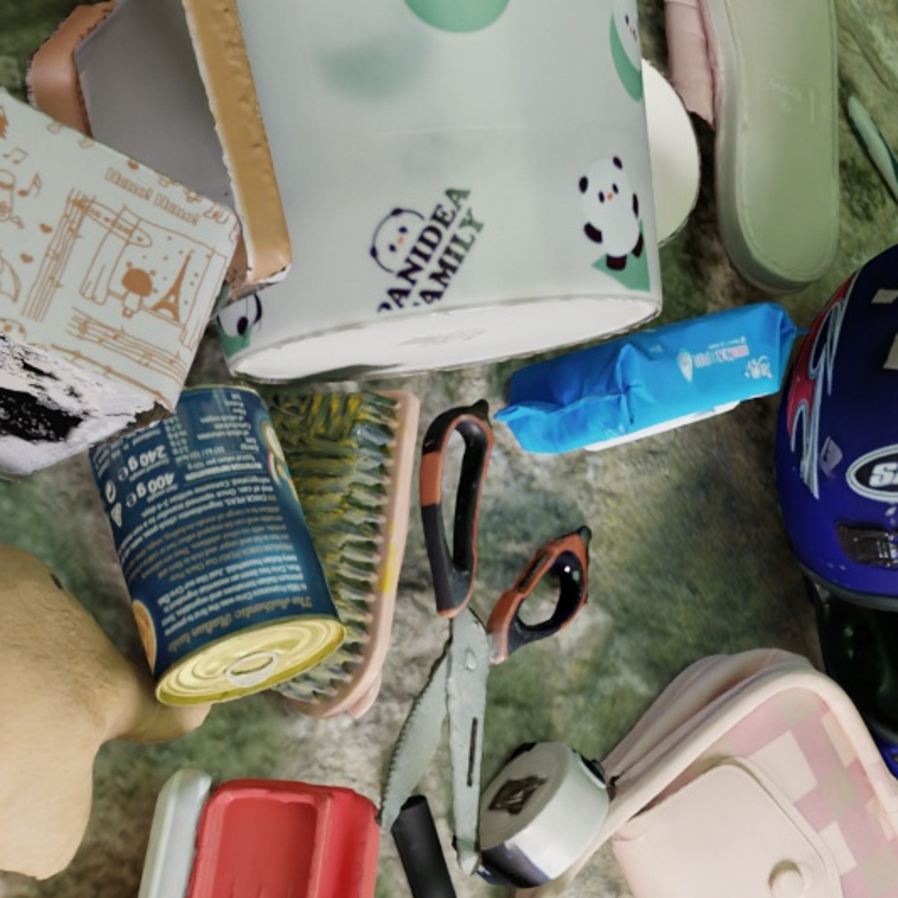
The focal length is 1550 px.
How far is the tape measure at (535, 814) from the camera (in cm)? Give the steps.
Edge pixels: (537, 742), (537, 887)
Actual size parallel to the image plane ≈ 6.8 cm
Size in the image = 887 − 742 = 145 px
Distance = focal length × actual size ÷ size in the image = 1550 × 6.8 ÷ 145 = 72.7 cm
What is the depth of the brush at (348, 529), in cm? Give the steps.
Edge pixels: (342, 388), (342, 715)
Actual size parallel to the image plane ≈ 14.5 cm
Size in the image = 715 − 388 = 327 px
Distance = focal length × actual size ÷ size in the image = 1550 × 14.5 ÷ 327 = 68.7 cm
